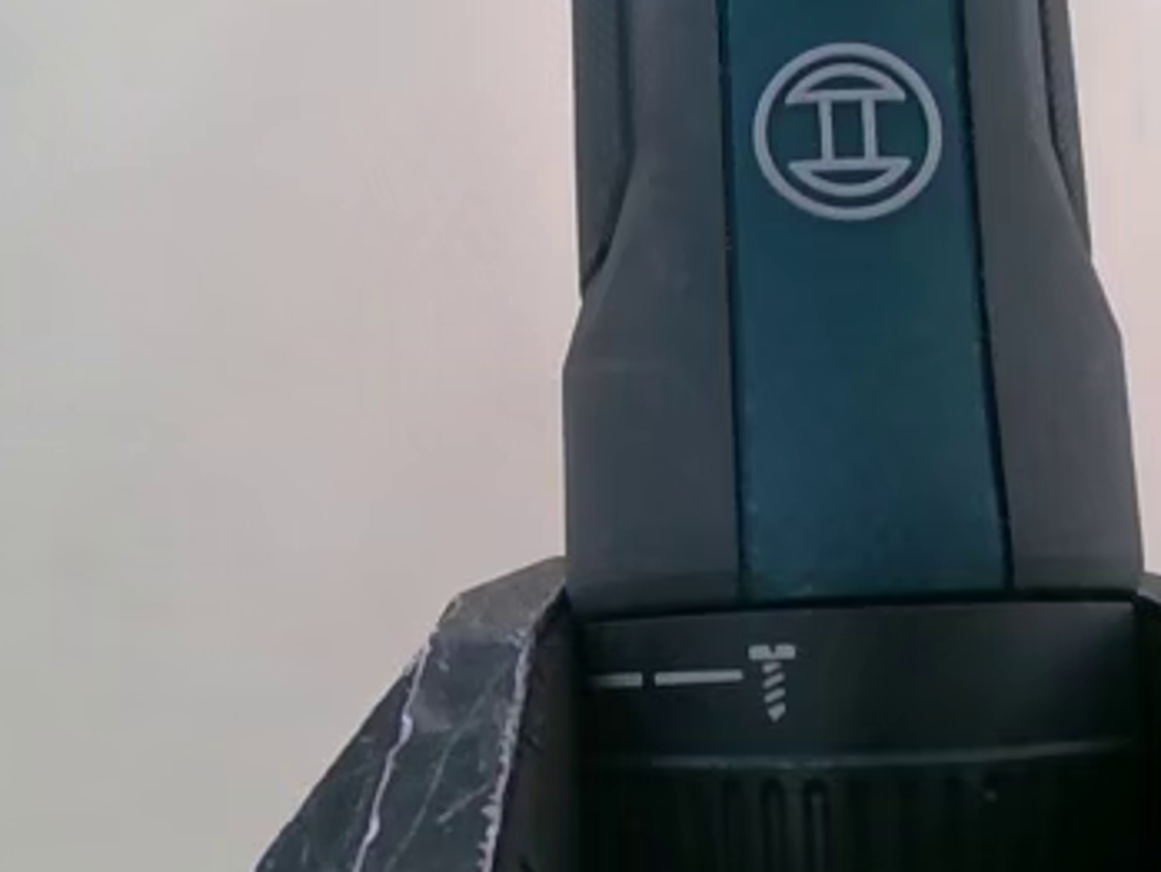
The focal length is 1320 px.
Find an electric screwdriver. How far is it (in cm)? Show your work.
Location: (859, 544)
Edge pixels: (565, 433), (1124, 417)
Size in the image = √((1124 − 565)² + (433 − 417)²) = 559 px
True size ≈ 3.6 cm
Distance from the camera = focal length × true size ÷ size in the image = 1320 × 3.6 ÷ 559 = 8.5 cm
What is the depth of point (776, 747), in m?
0.08
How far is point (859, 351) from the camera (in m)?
0.08
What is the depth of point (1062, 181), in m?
0.09
